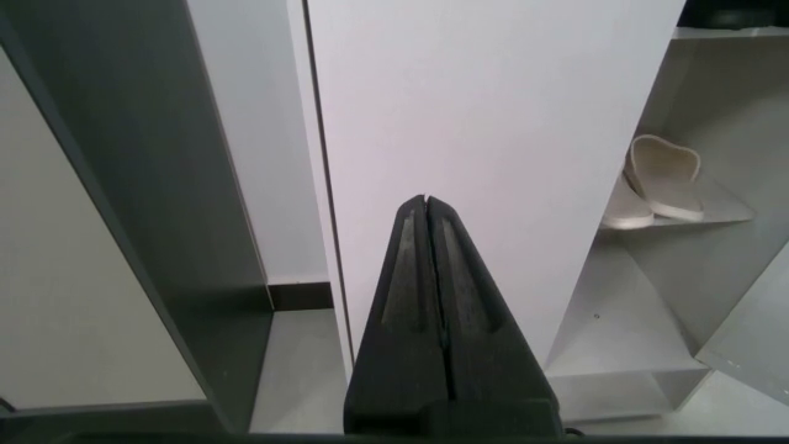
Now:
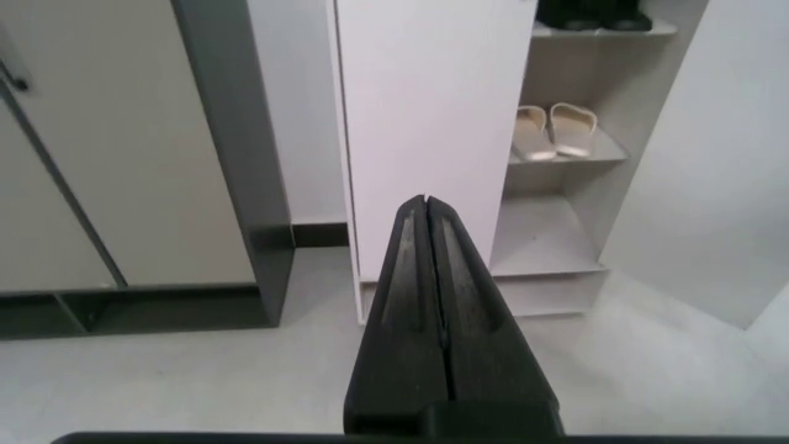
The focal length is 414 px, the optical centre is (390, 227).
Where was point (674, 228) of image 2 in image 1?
out of view
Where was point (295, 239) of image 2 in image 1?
[273, 302]
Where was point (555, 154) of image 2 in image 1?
[650, 216]
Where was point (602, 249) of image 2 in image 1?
[705, 340]
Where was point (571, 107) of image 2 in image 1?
[661, 142]
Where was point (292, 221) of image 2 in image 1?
[268, 281]
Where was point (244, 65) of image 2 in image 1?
[175, 87]
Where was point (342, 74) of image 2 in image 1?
[319, 113]
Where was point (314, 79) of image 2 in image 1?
[289, 101]
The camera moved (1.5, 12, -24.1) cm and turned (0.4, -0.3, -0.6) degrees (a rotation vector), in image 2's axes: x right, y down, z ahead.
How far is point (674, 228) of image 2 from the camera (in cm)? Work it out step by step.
Match in image 1: out of view, so can't triangulate
Depth ≈ 67.1 cm
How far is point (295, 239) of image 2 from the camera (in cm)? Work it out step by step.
Match in image 1: (273, 302)
Lens distortion: small
Without the rotation = (273, 302) rotated by (-0.4, 0.3, 0.6) degrees = (274, 304)
Disparity in y = 304 - 239 = 65 px
Pixels from centre = 304 - 227 = 77 px
Depth = (focal length · move down - pixels from centre · move ahead) / disparity = (414 · 12 - 77 · (-24.1)) / 65 = (4968 - (-1855.7)) / 65 = 6823.7 / 65 = 105.0 cm
